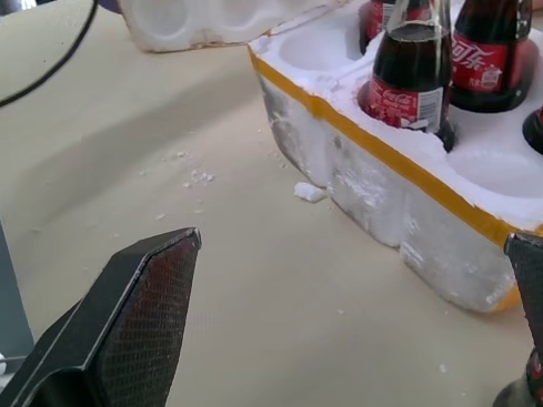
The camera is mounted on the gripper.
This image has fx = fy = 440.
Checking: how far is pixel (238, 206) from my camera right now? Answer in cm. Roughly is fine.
Roughly 37 centimeters.
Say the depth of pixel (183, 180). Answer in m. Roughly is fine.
0.40 meters.
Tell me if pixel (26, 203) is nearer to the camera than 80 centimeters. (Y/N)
Y
